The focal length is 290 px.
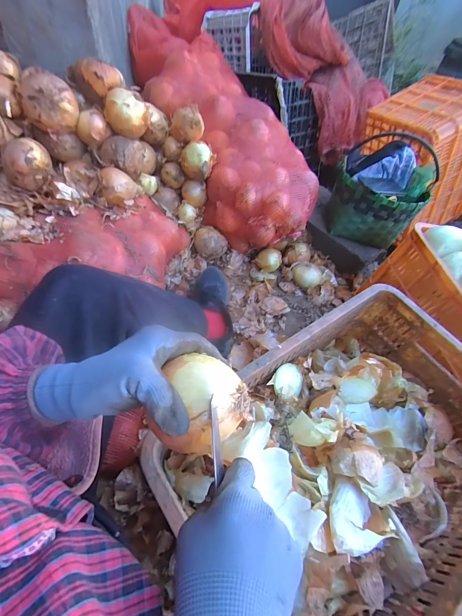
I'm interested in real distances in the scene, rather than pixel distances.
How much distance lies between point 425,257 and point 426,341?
0.843 ft

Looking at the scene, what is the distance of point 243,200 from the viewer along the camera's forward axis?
0.78m

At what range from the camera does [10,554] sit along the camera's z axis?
135mm

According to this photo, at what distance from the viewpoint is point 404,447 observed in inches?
18.84

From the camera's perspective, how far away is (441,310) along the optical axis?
64.7 centimetres

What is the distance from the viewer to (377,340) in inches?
24.45

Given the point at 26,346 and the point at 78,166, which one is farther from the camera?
the point at 78,166

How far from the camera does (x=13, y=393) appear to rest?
248 mm

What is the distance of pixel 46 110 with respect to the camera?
0.60 metres

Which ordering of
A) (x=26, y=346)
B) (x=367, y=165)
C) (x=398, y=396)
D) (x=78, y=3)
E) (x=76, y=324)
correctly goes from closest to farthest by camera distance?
(x=26, y=346), (x=76, y=324), (x=398, y=396), (x=78, y=3), (x=367, y=165)

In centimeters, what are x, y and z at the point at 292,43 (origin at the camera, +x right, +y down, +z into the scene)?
(19.9, -86.0, 93.3)

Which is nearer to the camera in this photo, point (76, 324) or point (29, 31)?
point (76, 324)

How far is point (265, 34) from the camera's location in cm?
89.7

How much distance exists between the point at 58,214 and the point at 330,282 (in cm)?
77.1

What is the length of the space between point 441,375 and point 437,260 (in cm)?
27.1

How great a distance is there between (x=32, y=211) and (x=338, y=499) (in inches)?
30.38

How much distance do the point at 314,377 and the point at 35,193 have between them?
2.293ft

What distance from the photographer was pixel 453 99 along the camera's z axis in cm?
93.9

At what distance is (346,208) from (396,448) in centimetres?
66.2

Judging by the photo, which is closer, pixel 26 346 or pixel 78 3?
pixel 26 346

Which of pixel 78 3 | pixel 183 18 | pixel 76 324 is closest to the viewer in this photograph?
pixel 76 324

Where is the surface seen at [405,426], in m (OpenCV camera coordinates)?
(0.311, 0.211, 0.511)

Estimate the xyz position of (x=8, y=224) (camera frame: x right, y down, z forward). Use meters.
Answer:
(-0.456, -0.170, 0.589)
